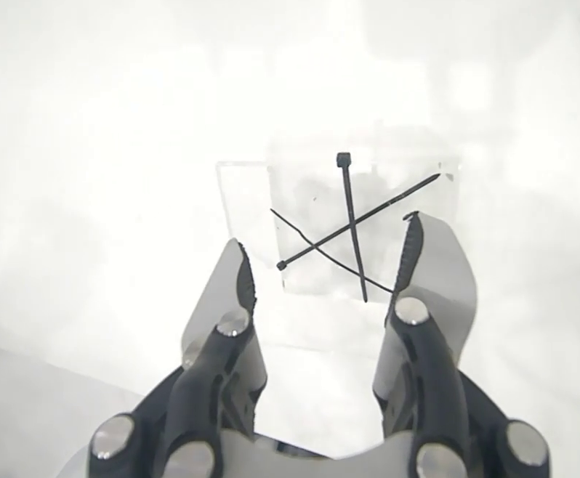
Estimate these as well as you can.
In terms of distance to the camera, between the spot at pixel column 98, row 358 and the spot at pixel column 567, row 326 the larger belongs to the spot at pixel column 98, row 358.
Taking depth into account, the spot at pixel column 216, row 81 and the spot at pixel column 107, row 130 are 77 millimetres apart.
The camera sees the spot at pixel column 216, row 81 at a depth of 164 millimetres.
